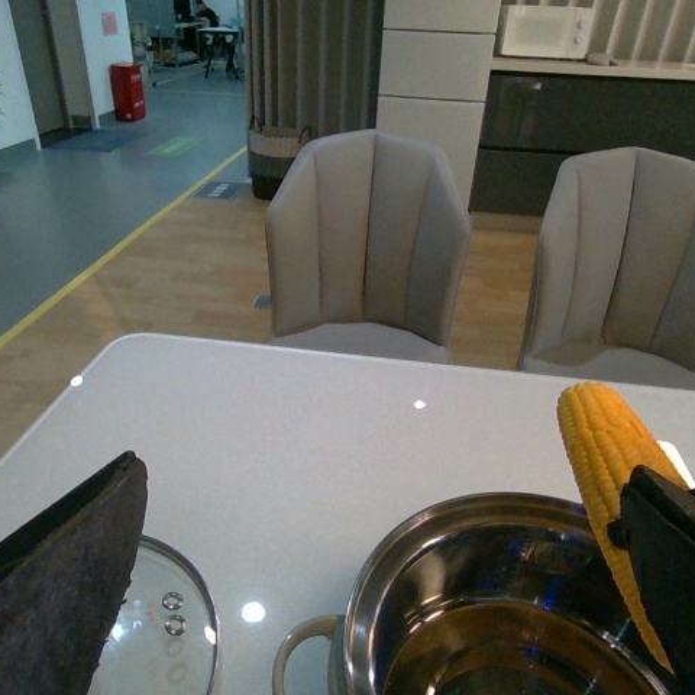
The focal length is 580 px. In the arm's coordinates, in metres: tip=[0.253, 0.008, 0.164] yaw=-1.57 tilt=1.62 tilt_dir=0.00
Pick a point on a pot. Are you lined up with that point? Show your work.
Pot: pixel (506, 581)
Where the gripper would land if lowered vertically: below the picture
Offset right in the picture: about 0.123 m
Offset up in the picture: about 0.203 m
Picture right, in the arm's axes = (cos(yaw), sin(yaw)) = (cos(-1.57), sin(-1.57)) = (0.001, -1.000)
Picture up, in the arm's axes = (-sin(yaw), cos(yaw)) = (1.000, 0.001)
Move = offset right * picture right + offset up * picture up = 0.123 * (0.001, -1.000) + 0.203 * (1.000, 0.001) = (0.203, -0.123) m
Target = tip + move = (0.253, 0.008) + (0.203, -0.123) = (0.456, -0.115) m
Distance to move = sqrt(0.203^2 + (-0.123)^2) = 0.237 m
Lined up (within 0.02 m)? 0.237 >= 0.02, so no
